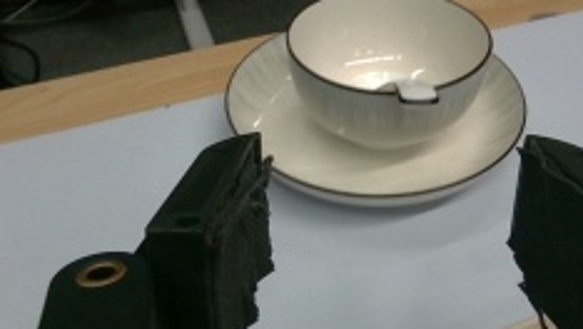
1. Depth of the cup at (387, 63) from the viewer (centimetres)? Format: JSON
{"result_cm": 34.6}
2. How far is the saucer at (479, 140) from where the picture was taken (centimetres)? Format: JSON
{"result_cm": 31.4}
3. Checking: how far is the surface at (434, 210) from my camera right now (centimetres)? Format: JSON
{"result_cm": 29.7}
4. What's the depth of the surface at (424, 277) in this frame (centimetres)? Format: JSON
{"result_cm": 26.6}
5. In this picture, how far from the camera is the surface at (479, 95) (centimetres)? Format: JSON
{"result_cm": 33.9}
6. Work out how far the surface at (43, 85) is from the camera's viewpoint. (in centimetres) Format: JSON
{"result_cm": 44.2}
7. From this vantage point, how far off is the surface at (262, 125) (centimetres)? Format: JSON
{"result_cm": 33.9}
8. I need to know if the surface at (352, 215) is closer than 60 centimetres to the camera. Format: JSON
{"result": true}
